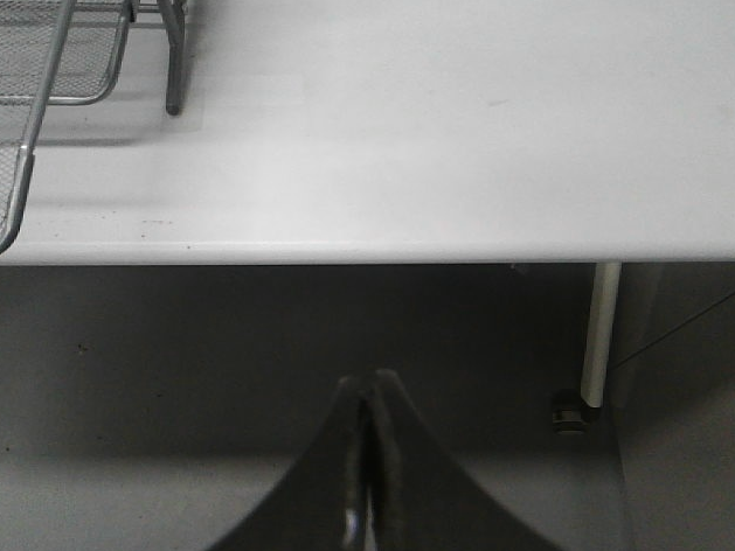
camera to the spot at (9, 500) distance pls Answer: Approximately 102.0 cm.
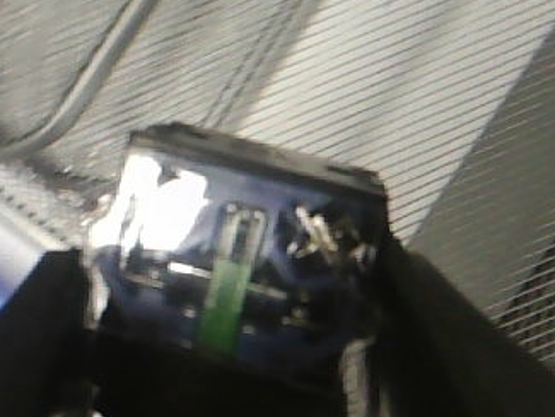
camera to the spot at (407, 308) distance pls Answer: Approximately 10.2 cm.
